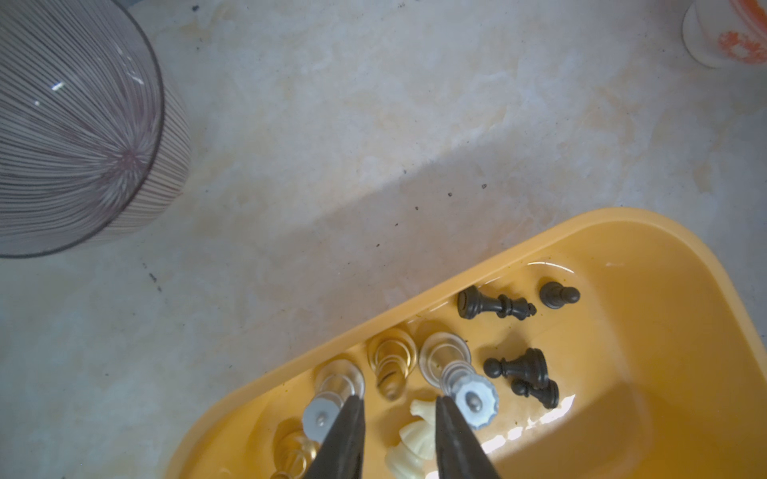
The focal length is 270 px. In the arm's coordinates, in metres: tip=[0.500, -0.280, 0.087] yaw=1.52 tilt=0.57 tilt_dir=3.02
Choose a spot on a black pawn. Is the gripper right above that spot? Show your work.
Black pawn: at (547, 394)
Going straight down, the gripper lands at: (386, 360)
Gap right in the picture ~ 0.090 m
Gap up in the picture ~ -0.020 m
Picture right, in the arm's axes = (cos(yaw), sin(yaw)) = (cos(1.52), sin(1.52)) = (0.051, 0.999)
Picture up, in the arm's axes = (-sin(yaw), cos(yaw)) = (-0.999, 0.051)
Move = gap right * picture right + gap up * picture up = 0.090 * (0.051, 0.999) + (-0.020) * (-0.999, 0.051) = (0.025, 0.089) m
Goal = tip + move = (0.500, -0.280) + (0.025, 0.089) = (0.525, -0.191) m
Length of the move = sqrt(0.025**2 + 0.089**2) = 0.092 m
Lined up (within 0.02 m)? 0.092 >= 0.02, so no
